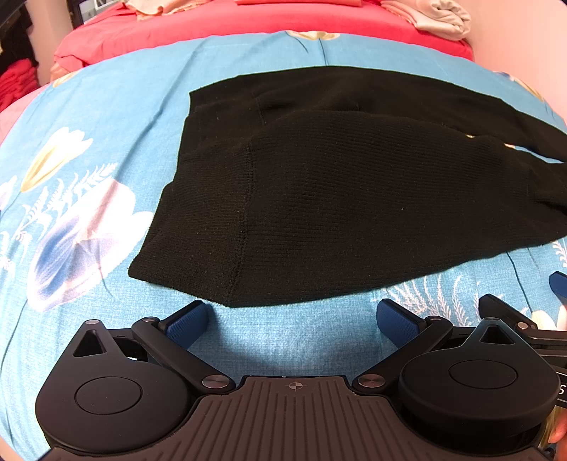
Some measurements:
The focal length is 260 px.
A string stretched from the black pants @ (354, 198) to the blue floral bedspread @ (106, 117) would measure 14.5 inches.
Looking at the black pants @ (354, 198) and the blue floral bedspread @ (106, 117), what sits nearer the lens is the black pants.
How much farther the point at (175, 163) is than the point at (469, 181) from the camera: 1.5 inches.
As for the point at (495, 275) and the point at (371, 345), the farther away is the point at (495, 275).
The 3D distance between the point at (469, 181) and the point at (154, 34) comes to 40.8 inches.
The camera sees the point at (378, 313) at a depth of 5.5 inches.
